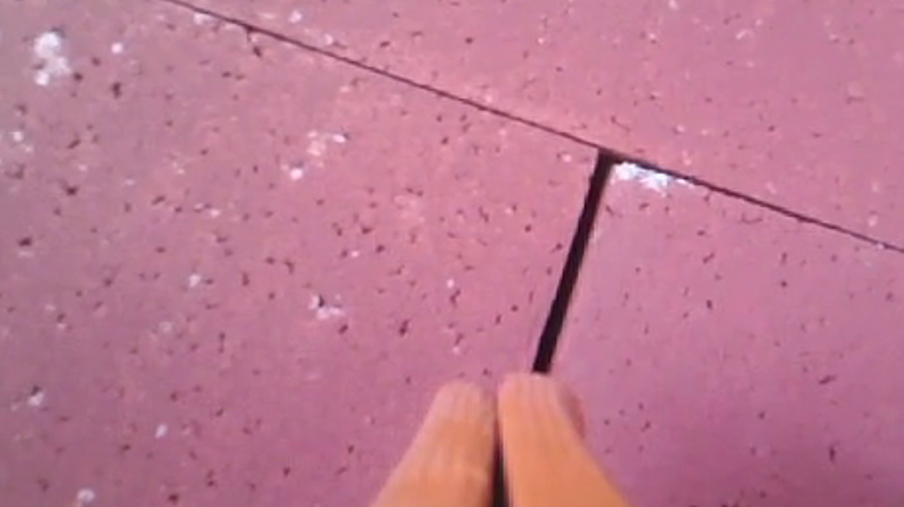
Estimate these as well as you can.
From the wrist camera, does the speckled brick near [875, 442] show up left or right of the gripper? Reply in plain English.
Relative to my fingers, the speckled brick near [875, 442] is on my right.
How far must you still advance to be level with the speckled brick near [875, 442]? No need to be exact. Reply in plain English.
Counting only the direction the gripper points, the speckled brick near [875, 442] is ahead of the jaw tips by 2 inches.
